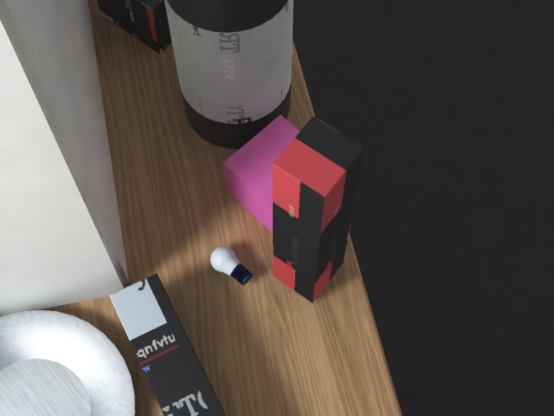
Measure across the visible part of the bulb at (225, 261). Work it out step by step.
True size ≈ 3.4 cm
Endpoints: (214, 250), (246, 283)
Apparent size = √((246 - 214)² + (283 - 250)²) = 46 px
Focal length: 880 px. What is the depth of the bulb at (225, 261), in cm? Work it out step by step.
Distance from the camera = focal length × true size / apparent size = 880 × 3.4 / 46 = 65.0 cm
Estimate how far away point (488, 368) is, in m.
1.269
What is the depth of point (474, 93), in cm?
146.8
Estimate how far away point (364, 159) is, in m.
1.415
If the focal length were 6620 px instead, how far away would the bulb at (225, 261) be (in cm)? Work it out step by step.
Distance from the camera = focal length × true size / apparent size = 6620 × 3.4 / 46 = 489.3 cm
